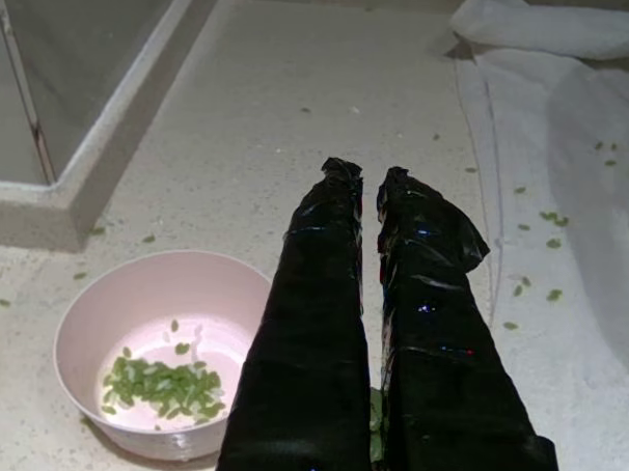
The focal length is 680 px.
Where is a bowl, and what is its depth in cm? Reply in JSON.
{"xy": [179, 299], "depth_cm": 40.2}
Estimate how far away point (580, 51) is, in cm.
62.1
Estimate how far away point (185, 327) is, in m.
0.41
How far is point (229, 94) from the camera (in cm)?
59.3
